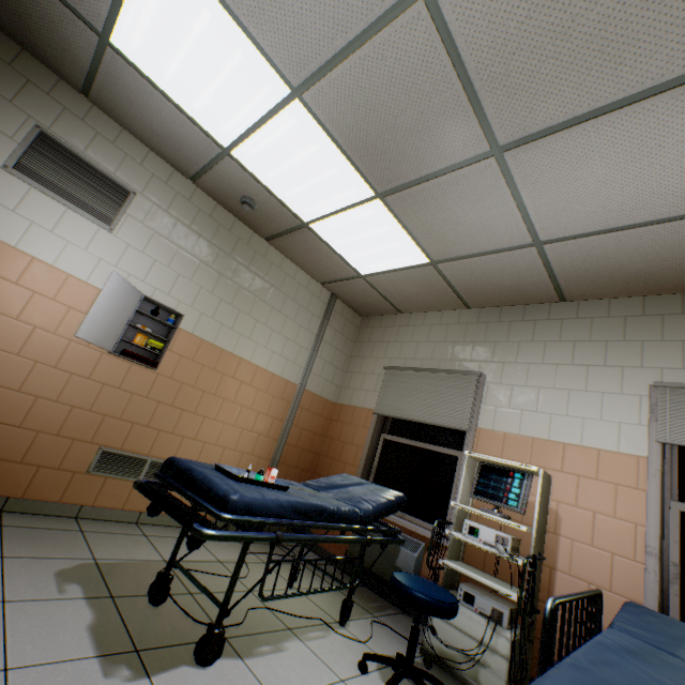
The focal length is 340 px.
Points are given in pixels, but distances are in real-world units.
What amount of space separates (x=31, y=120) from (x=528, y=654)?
5.40m

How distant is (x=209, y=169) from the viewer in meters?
3.36

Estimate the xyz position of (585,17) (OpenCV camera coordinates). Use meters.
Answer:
(1.11, -1.48, 1.57)

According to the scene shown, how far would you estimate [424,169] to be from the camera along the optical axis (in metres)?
2.58

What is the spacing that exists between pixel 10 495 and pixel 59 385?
0.87 m

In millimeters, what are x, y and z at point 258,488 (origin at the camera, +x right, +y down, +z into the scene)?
(-514, 893, 2094)

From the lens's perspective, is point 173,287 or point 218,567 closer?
point 218,567

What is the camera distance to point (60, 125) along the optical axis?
112 inches

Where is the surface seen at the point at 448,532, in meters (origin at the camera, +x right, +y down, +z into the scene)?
(0.82, 1.45, 2.62)

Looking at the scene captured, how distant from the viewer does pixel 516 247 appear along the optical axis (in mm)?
3059

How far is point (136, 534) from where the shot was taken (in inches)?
117

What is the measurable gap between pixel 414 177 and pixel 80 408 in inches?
133

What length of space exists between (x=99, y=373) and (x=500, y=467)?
353cm

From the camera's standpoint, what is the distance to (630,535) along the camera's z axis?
2518 mm

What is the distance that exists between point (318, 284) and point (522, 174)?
298cm

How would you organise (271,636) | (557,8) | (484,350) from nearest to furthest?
(557,8)
(271,636)
(484,350)

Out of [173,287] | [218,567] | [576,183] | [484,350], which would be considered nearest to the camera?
[576,183]

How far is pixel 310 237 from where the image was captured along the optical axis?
3871 mm

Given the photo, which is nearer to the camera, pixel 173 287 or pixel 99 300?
pixel 99 300

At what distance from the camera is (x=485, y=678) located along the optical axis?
2154 millimetres

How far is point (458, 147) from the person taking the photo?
2334mm

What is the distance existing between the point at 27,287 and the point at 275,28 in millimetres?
2621
